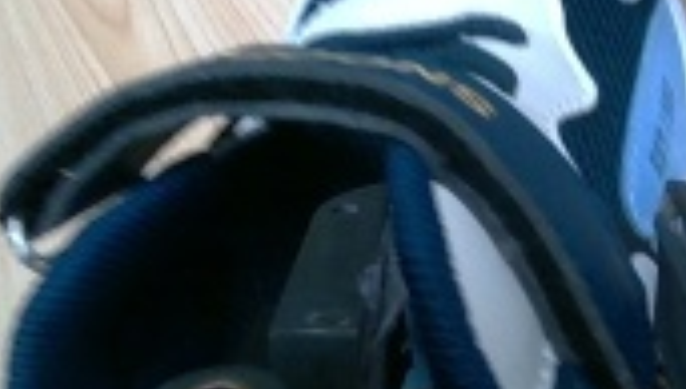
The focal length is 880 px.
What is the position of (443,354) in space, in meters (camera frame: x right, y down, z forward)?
(0.009, 0.014, 0.074)

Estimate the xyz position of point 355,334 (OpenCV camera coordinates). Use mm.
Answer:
(1, 11, 69)

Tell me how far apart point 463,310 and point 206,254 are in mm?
36

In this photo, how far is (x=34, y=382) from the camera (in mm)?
88

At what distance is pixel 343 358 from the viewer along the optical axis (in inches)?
2.73

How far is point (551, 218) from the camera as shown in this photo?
7.9 cm

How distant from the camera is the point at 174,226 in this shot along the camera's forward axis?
96 mm

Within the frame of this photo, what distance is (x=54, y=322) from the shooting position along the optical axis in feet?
0.291

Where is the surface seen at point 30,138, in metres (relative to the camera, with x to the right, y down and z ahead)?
(-0.092, -0.017, 0.273)

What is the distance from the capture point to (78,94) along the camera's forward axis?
0.274 metres

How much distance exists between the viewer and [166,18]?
273 mm

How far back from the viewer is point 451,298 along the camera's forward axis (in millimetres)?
75

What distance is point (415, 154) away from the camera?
0.084 m

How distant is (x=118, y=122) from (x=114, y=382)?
0.089 ft
